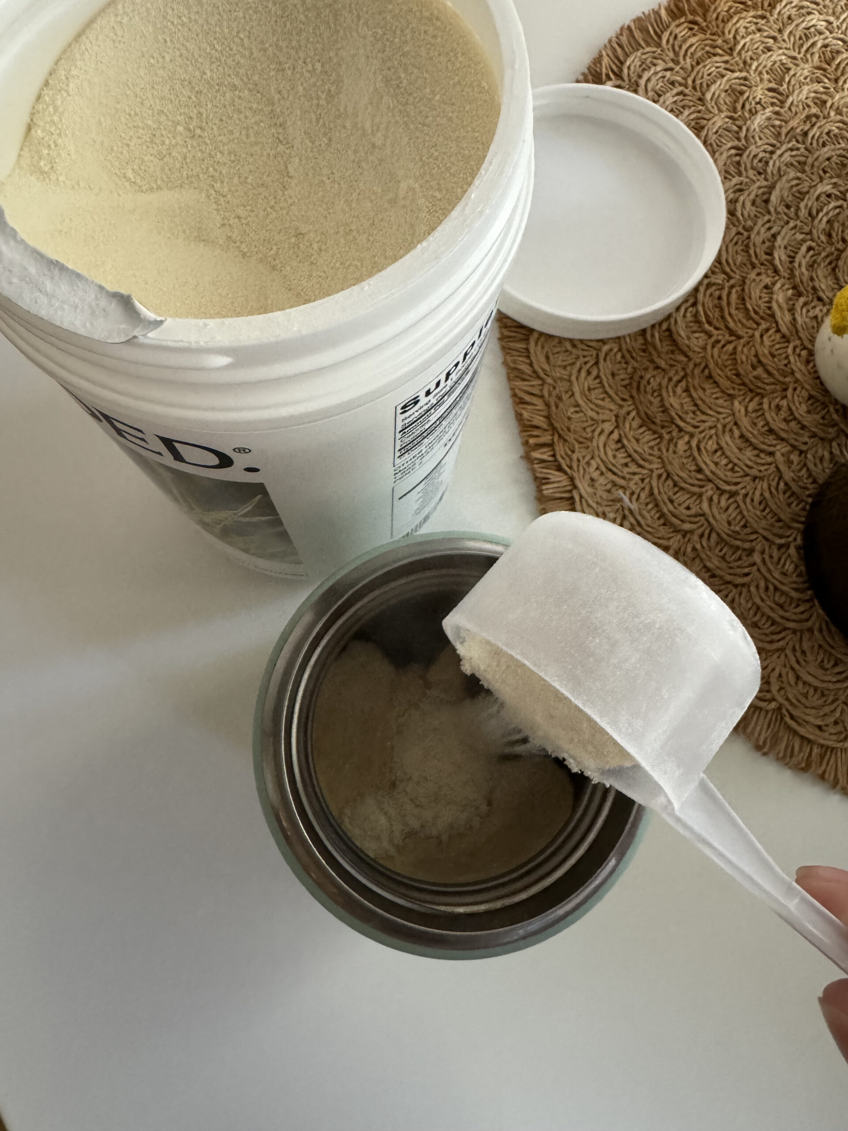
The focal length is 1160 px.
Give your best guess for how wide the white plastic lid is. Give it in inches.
3.9 inches
